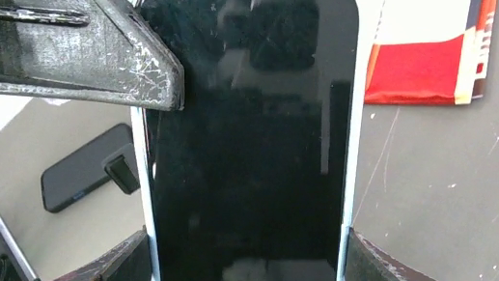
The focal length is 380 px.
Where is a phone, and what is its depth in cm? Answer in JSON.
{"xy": [246, 171], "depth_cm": 13.1}
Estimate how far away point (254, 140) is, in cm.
12.7
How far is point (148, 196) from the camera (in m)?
0.136
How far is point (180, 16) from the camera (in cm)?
11.3
